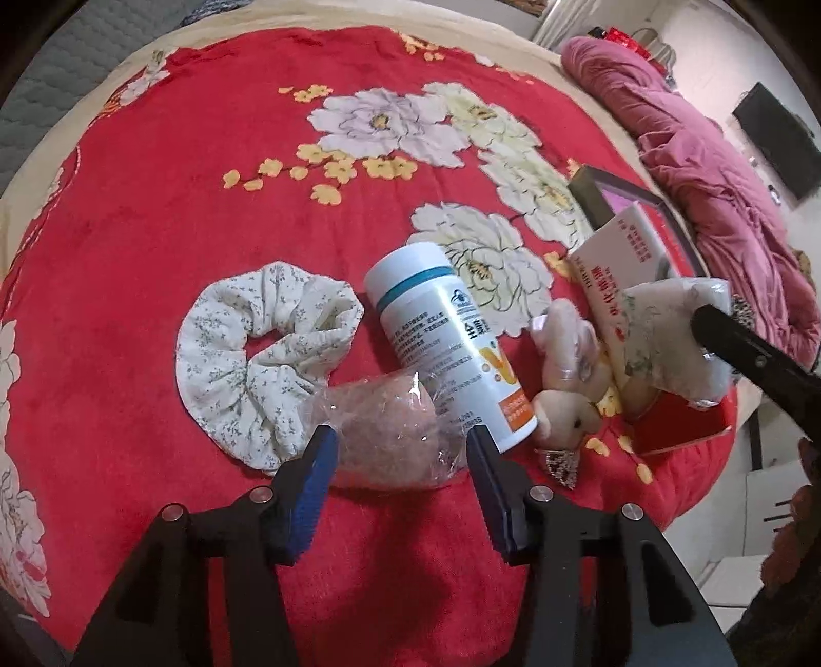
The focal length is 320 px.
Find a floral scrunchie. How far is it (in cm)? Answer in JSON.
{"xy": [256, 350], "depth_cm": 14.6}
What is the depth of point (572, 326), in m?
0.166
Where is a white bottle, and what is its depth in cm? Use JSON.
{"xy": [442, 343], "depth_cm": 14.0}
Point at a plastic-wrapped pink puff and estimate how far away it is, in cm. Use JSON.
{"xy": [383, 435], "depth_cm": 11.9}
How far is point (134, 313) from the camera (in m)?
0.132
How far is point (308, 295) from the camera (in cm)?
14.7
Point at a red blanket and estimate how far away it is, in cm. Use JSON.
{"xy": [153, 206], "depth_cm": 16.0}
